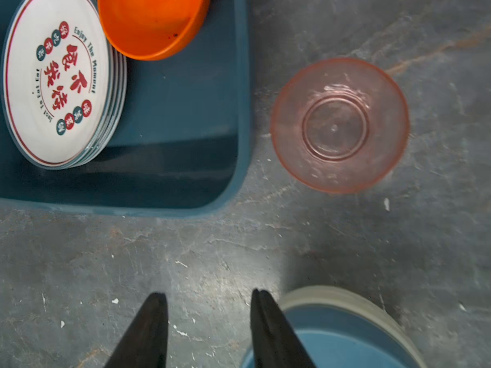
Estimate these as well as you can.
On the screen, to get to the dark teal plastic bin near (171, 164), which vertical direction does the blue bowl near (328, 337) need to take?
Answer:
up
Is the dark teal plastic bin near (171, 164) to the right of the blue bowl near (328, 337) or to the left of it, in the image?
Answer:
left
quick depth q: does the dark teal plastic bin near (171, 164) need to go farther from the cam or closer to the cam to get to the blue bowl near (328, 337)?
Answer:
closer
